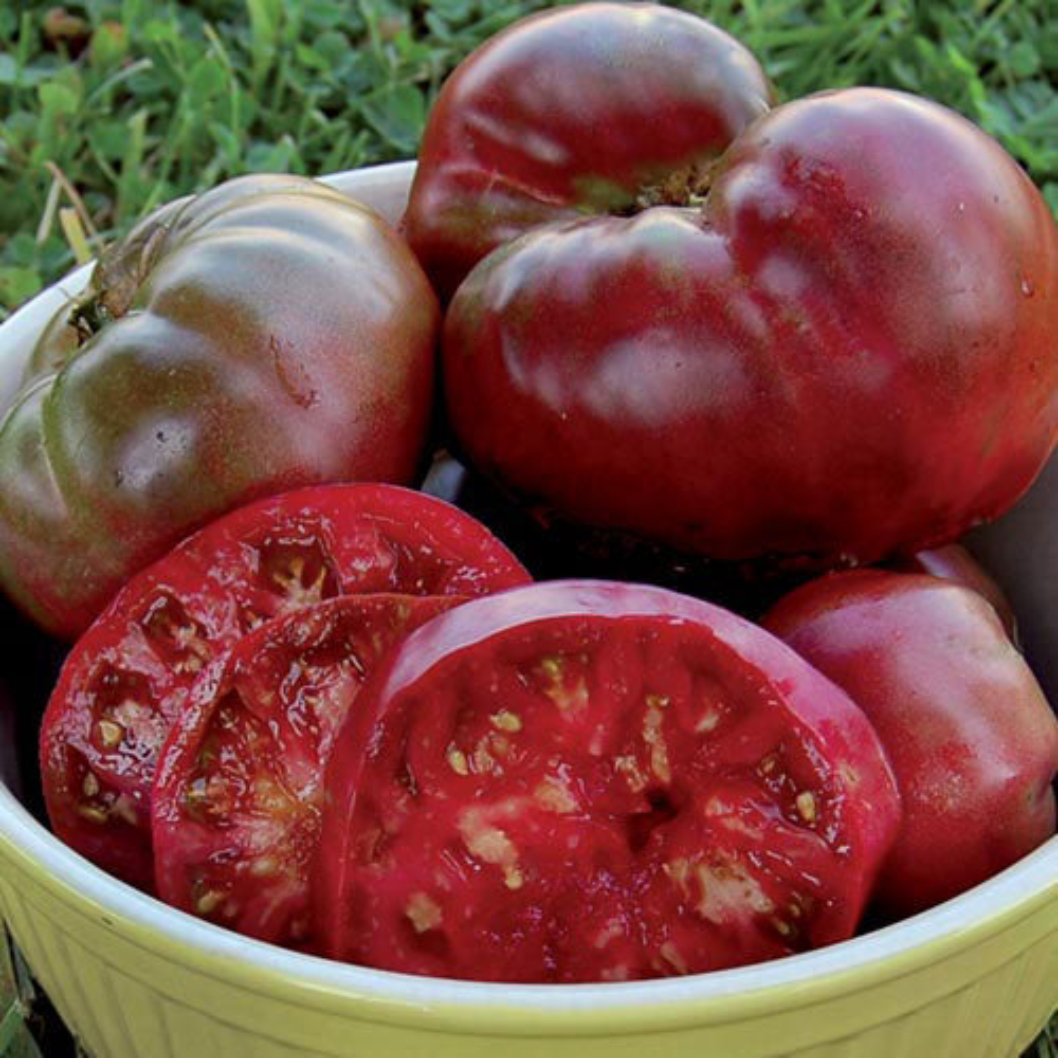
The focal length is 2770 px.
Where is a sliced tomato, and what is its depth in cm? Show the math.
Pixel: (595, 794)
Edges: (324, 811), (891, 777)
Size in the image = √((891 − 324)² + (811 − 777)²) = 568 px
True size ≈ 10.2 cm
Depth = focal length × true size / size in the image = 2770 × 10.2 / 568 = 49.7 cm
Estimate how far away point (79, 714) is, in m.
0.546
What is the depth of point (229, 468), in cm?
56.2
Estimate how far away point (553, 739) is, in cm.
49.8
